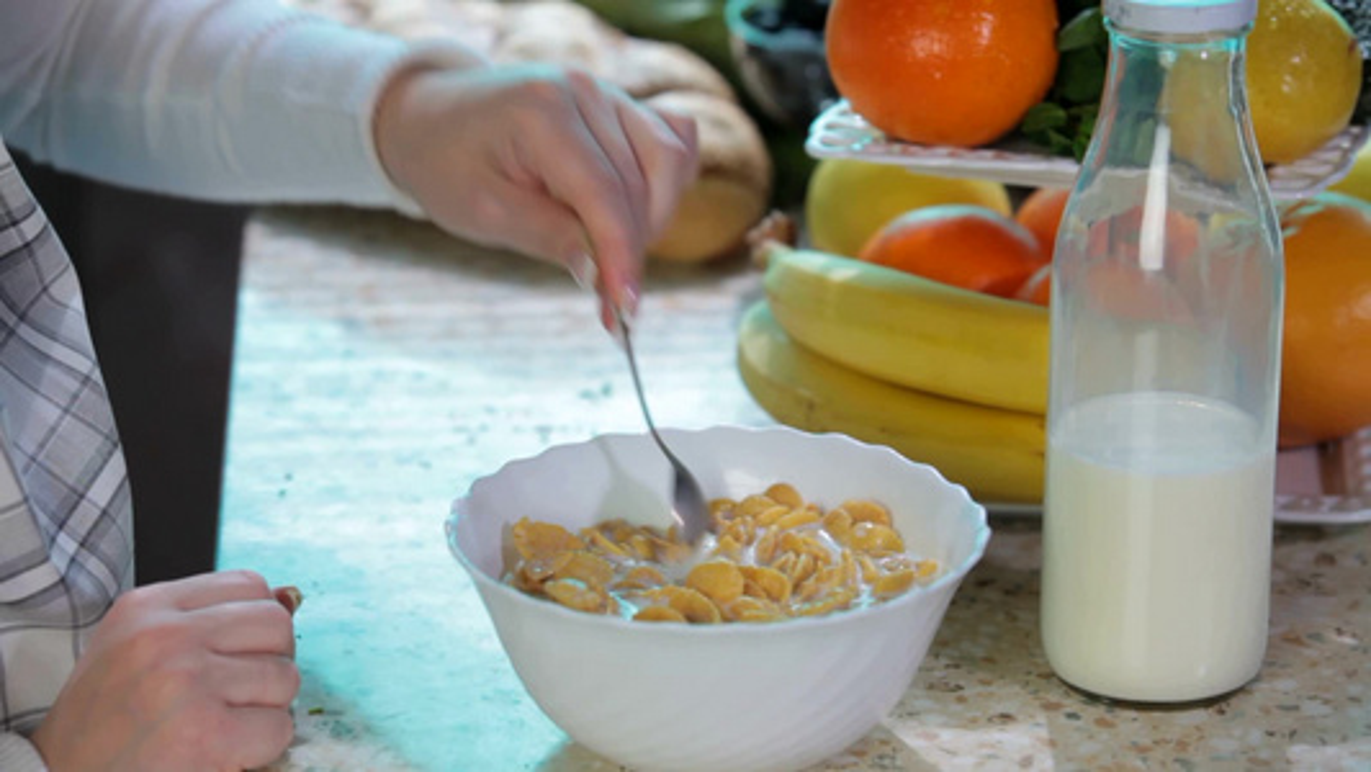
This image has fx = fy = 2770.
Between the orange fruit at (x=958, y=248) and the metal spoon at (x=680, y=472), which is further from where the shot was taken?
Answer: orange fruit
